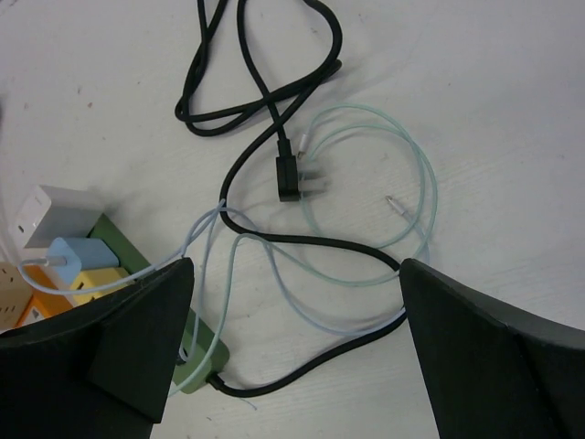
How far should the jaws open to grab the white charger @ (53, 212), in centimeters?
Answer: I'd estimate 4.6 cm.
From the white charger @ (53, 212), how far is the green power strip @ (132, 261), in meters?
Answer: They're about 0.081 m apart.
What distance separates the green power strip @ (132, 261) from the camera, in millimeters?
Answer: Roughly 352 mm from the viewpoint.
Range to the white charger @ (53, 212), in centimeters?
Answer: Close to 30.8 cm.
